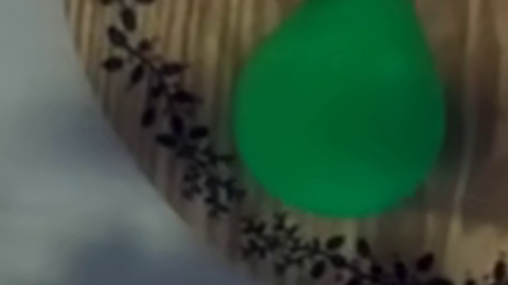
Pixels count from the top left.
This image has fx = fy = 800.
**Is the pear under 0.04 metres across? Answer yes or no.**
no

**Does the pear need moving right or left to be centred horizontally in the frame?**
left

